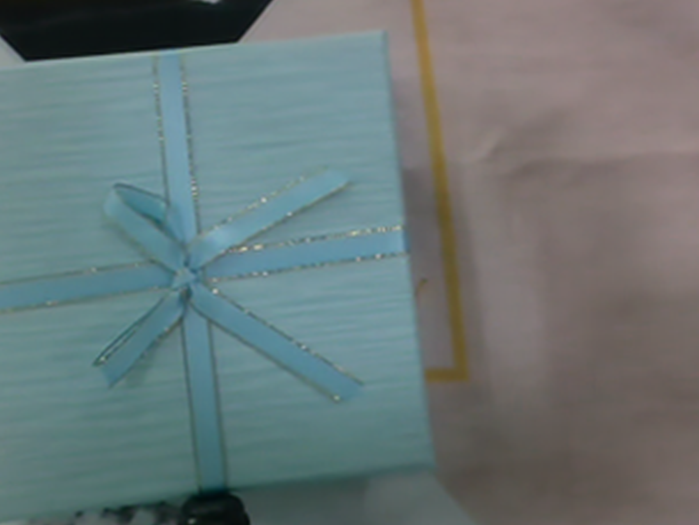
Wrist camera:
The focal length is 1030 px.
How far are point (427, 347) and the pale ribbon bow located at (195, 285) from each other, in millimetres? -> about 121 millimetres
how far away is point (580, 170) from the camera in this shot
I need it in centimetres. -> about 44.0 centimetres
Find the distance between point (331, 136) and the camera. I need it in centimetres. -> about 35.4 centimetres
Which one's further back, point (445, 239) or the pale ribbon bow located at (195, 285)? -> point (445, 239)
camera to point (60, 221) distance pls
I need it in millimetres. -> about 339 millimetres
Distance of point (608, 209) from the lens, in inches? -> about 17.4 inches
